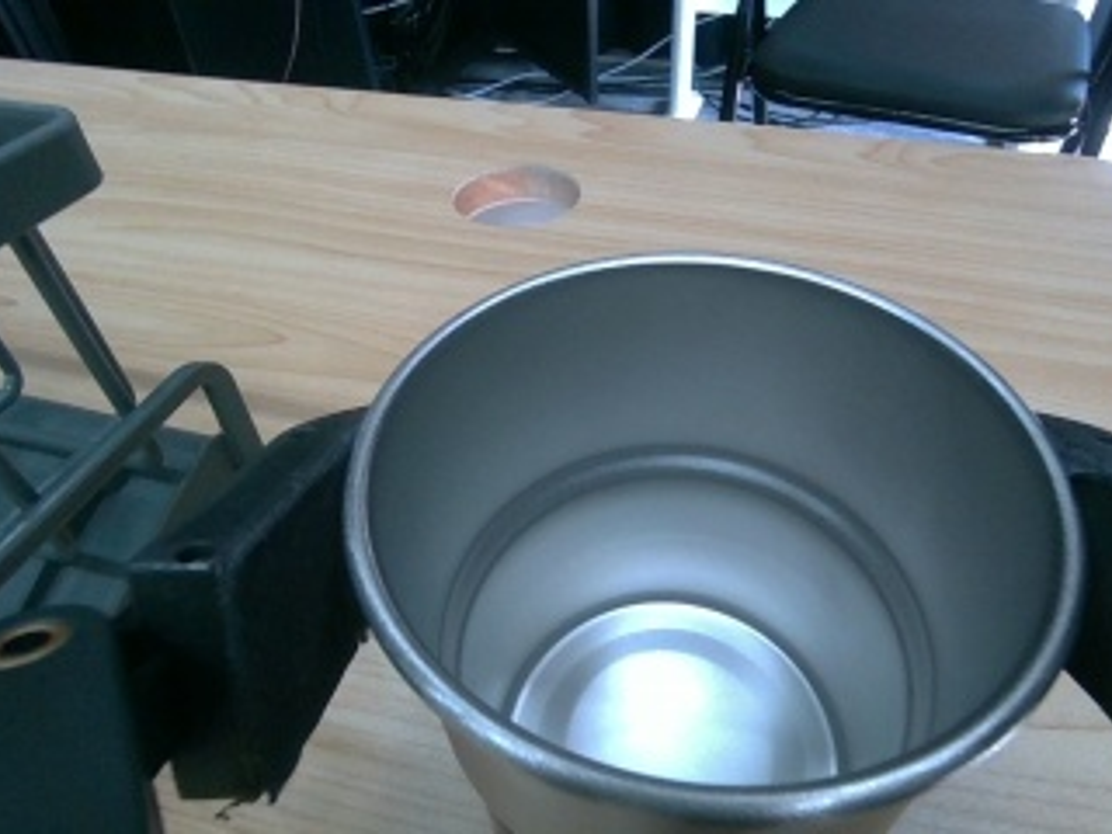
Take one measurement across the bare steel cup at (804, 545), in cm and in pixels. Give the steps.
Physical size ≈ 6.8 cm
Endpoints: (349, 545), (1078, 545)
Size in pixels = 1078 − 349 = 729 px
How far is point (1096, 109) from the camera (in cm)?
85.0
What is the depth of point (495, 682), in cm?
11.5
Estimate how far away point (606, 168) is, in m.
0.313
